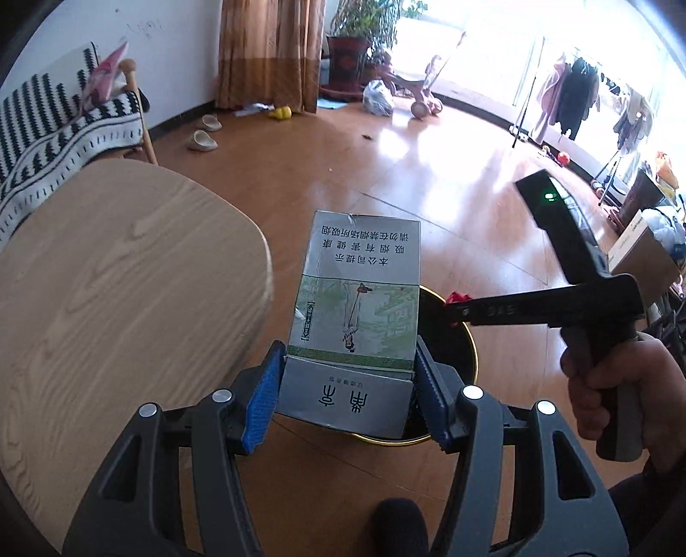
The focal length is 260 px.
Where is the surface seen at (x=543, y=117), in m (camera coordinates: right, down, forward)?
(1.676, -1.342, 1.415)

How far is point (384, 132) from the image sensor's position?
1437 mm

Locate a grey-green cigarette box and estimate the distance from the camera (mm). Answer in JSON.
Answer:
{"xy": [356, 309], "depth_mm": 116}

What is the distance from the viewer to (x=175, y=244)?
6.54 inches

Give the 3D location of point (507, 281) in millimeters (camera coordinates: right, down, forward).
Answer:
(552, 14, 767)

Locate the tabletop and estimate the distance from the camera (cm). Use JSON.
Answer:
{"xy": [120, 279], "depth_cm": 14.2}

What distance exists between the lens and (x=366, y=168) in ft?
3.62

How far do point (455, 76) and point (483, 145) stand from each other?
1278 mm

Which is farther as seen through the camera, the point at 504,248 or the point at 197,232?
the point at 504,248

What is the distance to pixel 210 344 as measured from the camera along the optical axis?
125 millimetres

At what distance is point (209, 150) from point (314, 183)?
0.70 m

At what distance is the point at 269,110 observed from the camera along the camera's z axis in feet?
5.24

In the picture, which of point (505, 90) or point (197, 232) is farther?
point (505, 90)

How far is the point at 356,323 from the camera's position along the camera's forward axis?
11.4cm

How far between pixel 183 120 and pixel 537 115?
291.6 centimetres

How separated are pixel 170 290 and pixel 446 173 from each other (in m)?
1.31

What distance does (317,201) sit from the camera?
0.92 meters

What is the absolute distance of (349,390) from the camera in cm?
10.4
